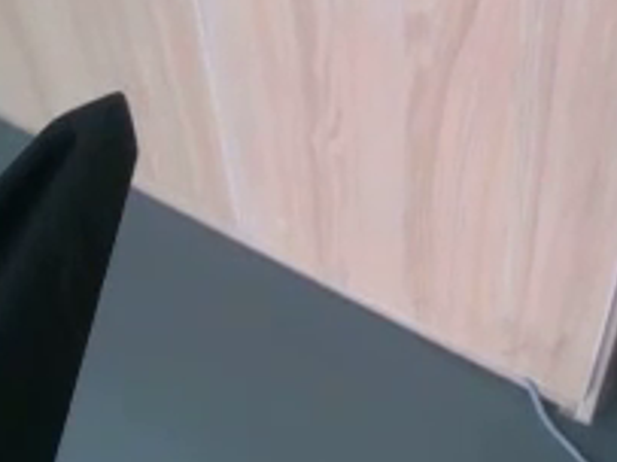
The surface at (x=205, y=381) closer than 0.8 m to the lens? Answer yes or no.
no

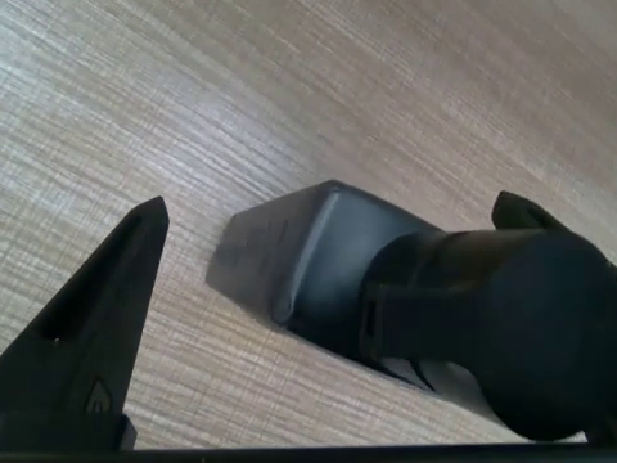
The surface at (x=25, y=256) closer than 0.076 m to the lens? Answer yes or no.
no

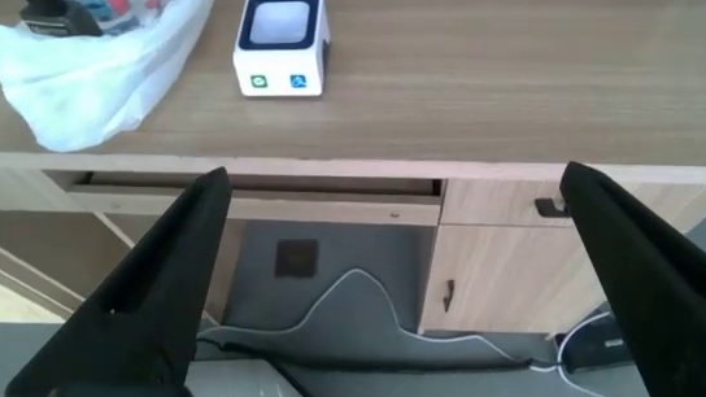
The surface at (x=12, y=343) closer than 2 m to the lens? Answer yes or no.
yes

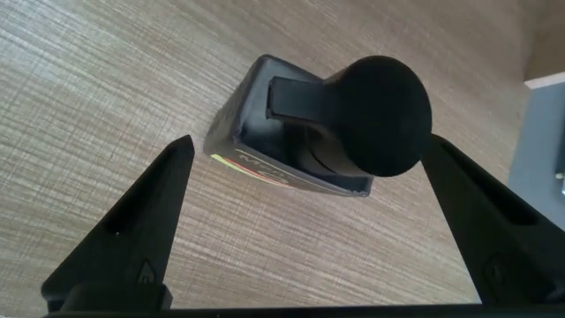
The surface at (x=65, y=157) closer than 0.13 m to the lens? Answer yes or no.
no

